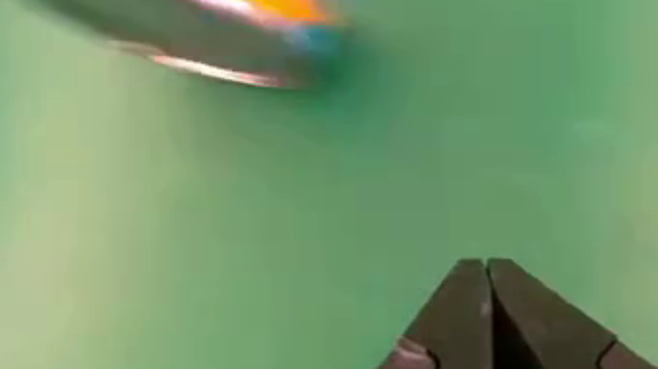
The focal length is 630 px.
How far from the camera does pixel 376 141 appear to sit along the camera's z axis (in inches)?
8.09

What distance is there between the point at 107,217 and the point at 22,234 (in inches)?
1.34

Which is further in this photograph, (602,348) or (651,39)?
(651,39)

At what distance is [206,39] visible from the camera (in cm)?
18.1

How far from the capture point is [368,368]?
191 millimetres

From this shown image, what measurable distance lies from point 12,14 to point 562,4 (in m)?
0.209

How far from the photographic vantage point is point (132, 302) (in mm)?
221

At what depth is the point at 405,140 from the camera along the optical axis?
0.203 meters

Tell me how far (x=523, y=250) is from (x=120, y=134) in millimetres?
147

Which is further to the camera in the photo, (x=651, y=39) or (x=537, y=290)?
(x=651, y=39)

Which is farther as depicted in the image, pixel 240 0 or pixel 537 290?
pixel 240 0

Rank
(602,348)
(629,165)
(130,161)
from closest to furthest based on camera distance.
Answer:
(602,348)
(629,165)
(130,161)

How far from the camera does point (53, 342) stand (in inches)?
8.94

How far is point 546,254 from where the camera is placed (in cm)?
18.1

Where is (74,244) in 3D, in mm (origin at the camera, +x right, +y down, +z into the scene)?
(-87, 21, 232)

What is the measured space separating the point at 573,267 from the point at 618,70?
0.207ft

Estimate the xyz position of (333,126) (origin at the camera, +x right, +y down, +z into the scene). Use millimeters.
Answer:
(2, -19, 211)

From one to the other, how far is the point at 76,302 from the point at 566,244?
164 mm

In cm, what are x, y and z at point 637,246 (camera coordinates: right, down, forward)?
(9.0, 1.8, 17.3)

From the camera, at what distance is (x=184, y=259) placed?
0.716ft

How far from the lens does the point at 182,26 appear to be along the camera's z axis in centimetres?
17.5

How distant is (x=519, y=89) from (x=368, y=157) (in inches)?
2.09

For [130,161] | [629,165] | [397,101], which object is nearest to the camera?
[629,165]
